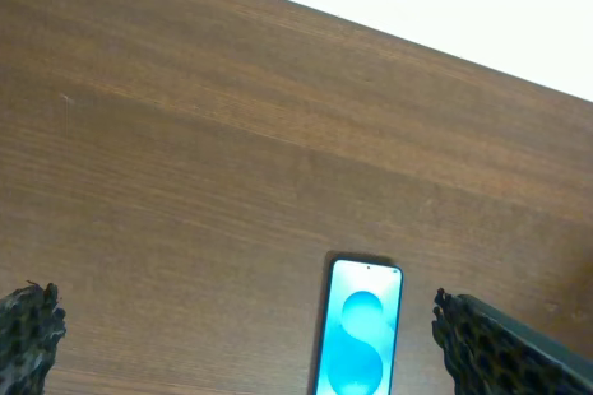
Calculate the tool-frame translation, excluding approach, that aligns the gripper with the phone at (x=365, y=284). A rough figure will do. Right: 0.11 meters, down: 0.21 meters.
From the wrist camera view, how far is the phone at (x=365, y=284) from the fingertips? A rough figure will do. 0.34 meters.
